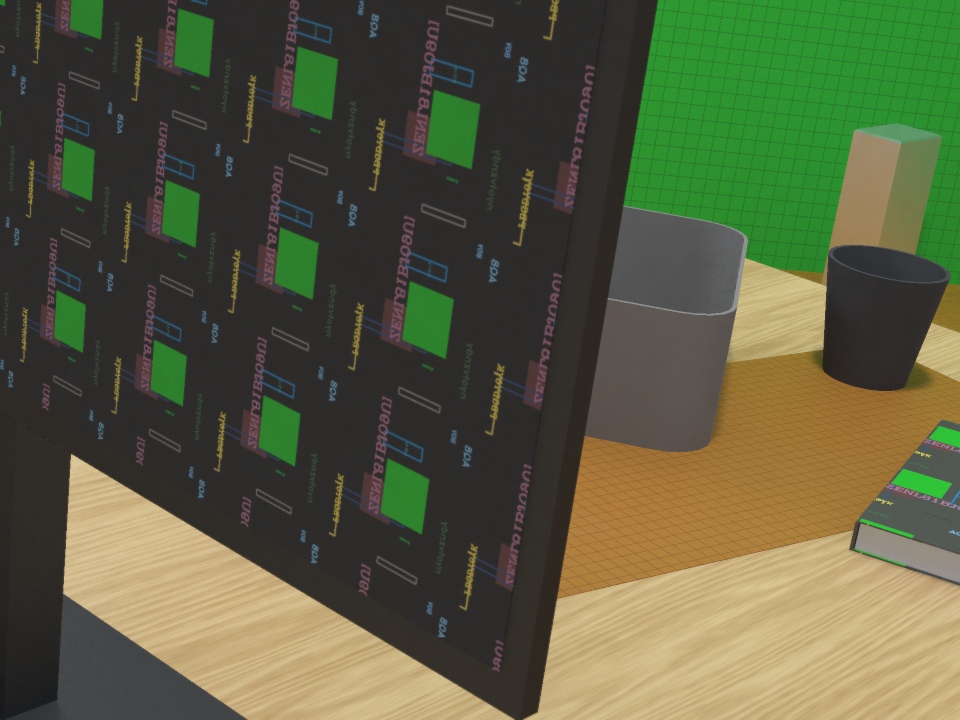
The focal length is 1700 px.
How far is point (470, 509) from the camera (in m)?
0.461
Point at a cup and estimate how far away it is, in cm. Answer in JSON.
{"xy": [878, 314], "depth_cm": 117.5}
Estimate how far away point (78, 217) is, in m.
0.558
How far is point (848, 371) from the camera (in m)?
1.202
